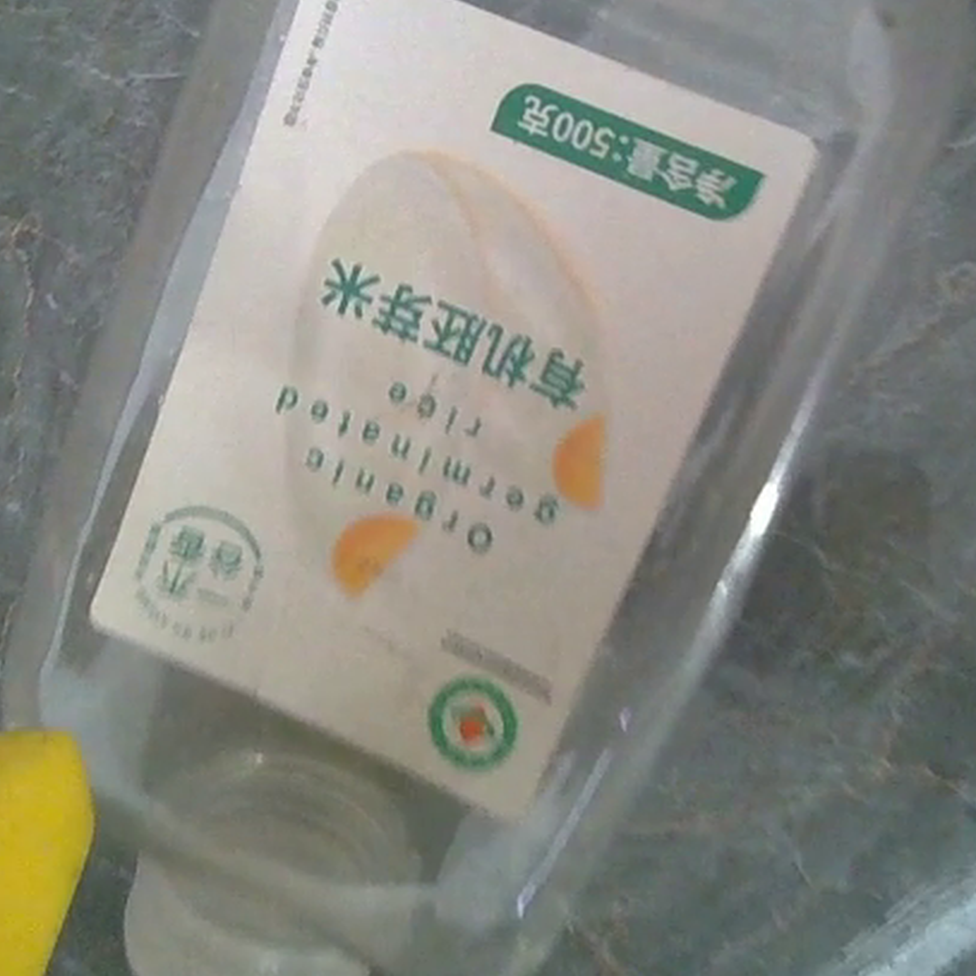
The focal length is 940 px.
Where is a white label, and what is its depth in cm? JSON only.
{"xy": [497, 248], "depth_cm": 10.6}
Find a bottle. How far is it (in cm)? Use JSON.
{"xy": [550, 147], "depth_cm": 10.4}
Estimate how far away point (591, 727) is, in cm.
11.3
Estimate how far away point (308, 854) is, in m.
0.118
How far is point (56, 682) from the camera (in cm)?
11.7
